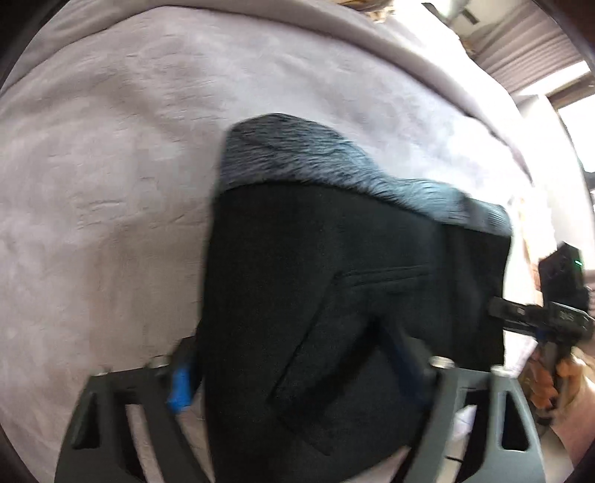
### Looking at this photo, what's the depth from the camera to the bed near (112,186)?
about 119 millimetres

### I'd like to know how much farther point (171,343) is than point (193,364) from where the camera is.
about 45 millimetres

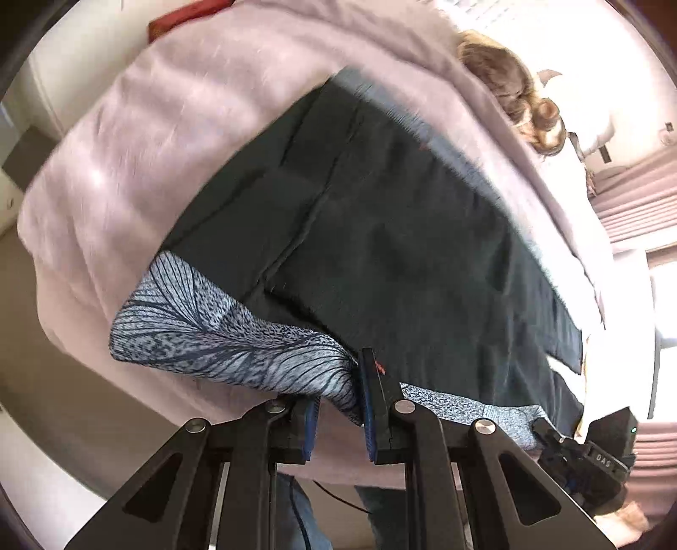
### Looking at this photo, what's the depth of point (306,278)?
about 183 millimetres

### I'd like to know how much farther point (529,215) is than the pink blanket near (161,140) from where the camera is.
about 241 millimetres

